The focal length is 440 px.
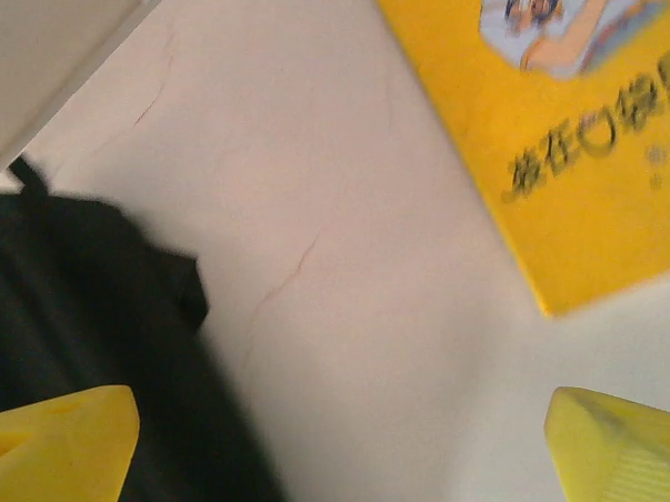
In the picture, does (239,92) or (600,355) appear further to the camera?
(239,92)

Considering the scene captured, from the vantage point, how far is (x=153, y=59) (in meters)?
0.309

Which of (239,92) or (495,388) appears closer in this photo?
(495,388)

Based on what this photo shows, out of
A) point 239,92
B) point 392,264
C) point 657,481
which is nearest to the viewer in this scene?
point 657,481

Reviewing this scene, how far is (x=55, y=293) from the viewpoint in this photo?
0.222 meters

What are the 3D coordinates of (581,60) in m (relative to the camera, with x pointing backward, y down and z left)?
(-0.169, -0.075, -0.097)

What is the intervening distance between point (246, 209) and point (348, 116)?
0.081 m

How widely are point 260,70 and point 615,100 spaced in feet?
0.616

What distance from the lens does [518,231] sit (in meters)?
0.179

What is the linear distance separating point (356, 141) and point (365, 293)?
0.080m

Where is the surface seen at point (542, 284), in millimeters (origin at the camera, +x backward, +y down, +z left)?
(-174, 14, -84)

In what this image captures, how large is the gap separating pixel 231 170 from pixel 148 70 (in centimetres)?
11.5

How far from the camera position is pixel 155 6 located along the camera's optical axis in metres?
0.328

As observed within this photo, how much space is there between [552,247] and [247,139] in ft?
0.588

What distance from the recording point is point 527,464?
18.1cm

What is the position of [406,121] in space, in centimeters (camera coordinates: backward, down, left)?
(-21.6, -6.4, -3.5)

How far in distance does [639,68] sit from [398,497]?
0.682 feet

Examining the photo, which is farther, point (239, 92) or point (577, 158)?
point (239, 92)

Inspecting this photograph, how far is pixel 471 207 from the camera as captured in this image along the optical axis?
0.199m

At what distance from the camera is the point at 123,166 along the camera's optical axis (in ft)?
1.040

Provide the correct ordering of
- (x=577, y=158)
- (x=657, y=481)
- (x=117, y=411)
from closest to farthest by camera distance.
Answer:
(x=657, y=481) < (x=117, y=411) < (x=577, y=158)

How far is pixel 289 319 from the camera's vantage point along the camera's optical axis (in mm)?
241

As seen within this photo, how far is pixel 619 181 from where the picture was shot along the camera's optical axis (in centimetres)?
16.1
